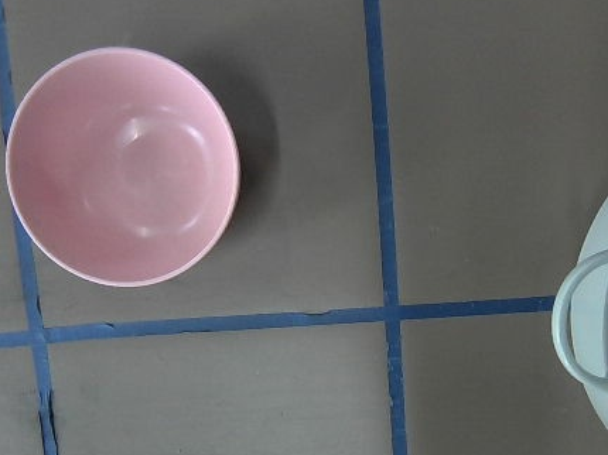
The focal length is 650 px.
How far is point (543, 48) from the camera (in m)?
0.412
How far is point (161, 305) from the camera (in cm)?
43.6
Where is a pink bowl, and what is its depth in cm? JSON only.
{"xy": [123, 154], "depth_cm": 41.9}
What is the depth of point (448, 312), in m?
0.433
